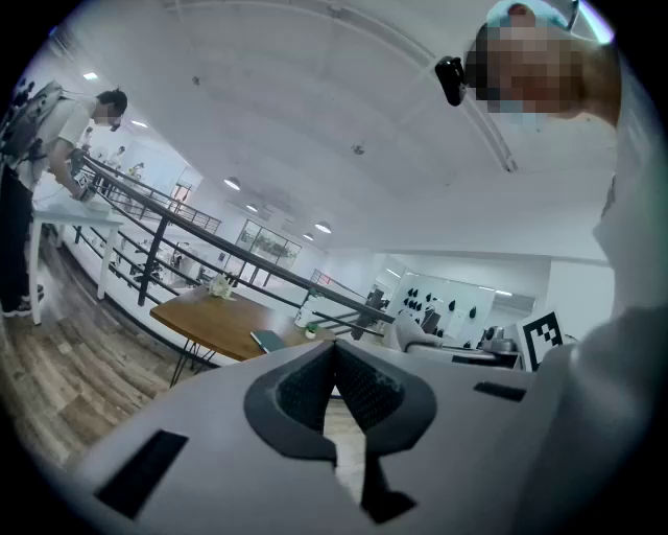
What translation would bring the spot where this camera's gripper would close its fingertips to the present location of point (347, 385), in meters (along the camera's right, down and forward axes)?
(0.001, 0.022, -0.026)

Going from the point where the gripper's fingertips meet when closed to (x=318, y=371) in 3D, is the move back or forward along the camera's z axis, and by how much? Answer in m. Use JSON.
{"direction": "back", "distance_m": 0.029}

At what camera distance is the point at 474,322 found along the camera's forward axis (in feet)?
8.468

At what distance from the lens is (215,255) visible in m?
5.378

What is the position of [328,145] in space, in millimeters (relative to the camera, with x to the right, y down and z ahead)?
(-92, -2433, 2796)

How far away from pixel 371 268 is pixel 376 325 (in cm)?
149.6

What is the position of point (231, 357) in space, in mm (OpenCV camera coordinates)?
(-353, 327, 445)

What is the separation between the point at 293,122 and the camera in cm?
243.4

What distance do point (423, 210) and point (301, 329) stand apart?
10.163ft

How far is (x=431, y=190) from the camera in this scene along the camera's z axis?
9.053 ft

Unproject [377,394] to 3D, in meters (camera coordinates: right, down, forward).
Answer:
(0.021, 0.061, 0.060)

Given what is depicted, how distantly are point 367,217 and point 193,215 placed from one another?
5802 mm

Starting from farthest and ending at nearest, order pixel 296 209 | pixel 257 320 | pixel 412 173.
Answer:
pixel 296 209
pixel 412 173
pixel 257 320

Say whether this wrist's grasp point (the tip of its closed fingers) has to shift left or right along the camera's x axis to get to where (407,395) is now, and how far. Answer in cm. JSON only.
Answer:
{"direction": "right", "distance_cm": 2.0}

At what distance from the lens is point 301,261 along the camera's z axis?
622.6 cm

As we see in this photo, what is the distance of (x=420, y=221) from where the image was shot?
276.7 centimetres

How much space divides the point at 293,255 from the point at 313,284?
521.0 centimetres

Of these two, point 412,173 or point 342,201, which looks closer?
point 412,173

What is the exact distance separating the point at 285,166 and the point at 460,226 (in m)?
4.217

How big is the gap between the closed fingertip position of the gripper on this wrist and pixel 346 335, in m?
3.157

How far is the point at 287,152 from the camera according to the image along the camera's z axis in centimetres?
326.5

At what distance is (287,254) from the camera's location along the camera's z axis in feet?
20.256

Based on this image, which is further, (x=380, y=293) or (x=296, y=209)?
(x=296, y=209)

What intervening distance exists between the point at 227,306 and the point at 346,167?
356.4 cm

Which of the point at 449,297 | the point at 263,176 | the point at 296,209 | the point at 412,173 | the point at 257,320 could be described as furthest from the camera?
the point at 296,209

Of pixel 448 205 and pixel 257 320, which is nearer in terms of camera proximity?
pixel 257 320

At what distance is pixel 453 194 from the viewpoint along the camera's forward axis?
7.323ft
